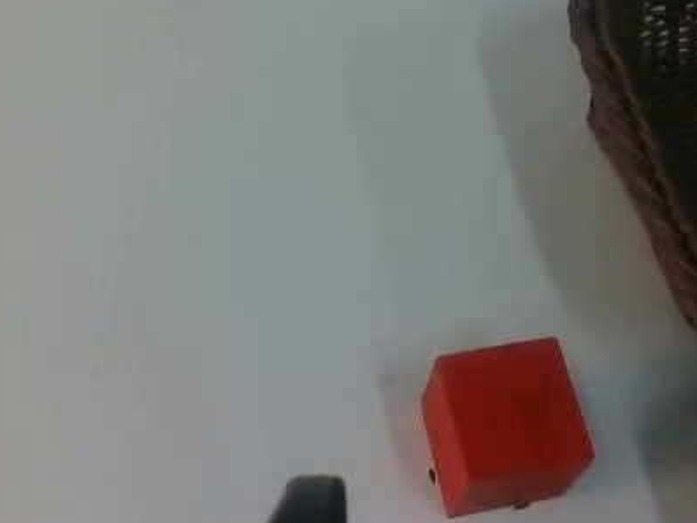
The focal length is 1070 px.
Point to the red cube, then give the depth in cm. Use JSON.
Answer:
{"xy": [508, 425], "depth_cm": 39.0}

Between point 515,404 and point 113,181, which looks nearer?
point 515,404

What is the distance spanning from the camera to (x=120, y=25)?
52.6cm

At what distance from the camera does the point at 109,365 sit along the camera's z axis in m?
0.44

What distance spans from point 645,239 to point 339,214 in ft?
0.46

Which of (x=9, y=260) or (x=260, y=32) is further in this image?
(x=260, y=32)

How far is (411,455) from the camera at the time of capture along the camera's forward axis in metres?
0.43

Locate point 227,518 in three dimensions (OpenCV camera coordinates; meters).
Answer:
(-0.046, 0.098, 0.414)

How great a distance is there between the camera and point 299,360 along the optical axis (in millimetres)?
449

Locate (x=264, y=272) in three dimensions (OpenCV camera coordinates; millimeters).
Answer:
(-37, 5, 467)

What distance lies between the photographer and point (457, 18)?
1.800 ft

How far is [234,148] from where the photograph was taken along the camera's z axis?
49.7 centimetres

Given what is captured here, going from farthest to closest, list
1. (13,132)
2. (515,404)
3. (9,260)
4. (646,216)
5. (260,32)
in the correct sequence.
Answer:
(260,32)
(13,132)
(9,260)
(646,216)
(515,404)

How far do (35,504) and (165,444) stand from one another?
0.05 metres

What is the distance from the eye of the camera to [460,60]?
0.54m

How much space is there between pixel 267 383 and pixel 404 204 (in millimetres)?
108

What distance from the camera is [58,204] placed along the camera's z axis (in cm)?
47.5

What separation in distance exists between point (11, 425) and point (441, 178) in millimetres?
215
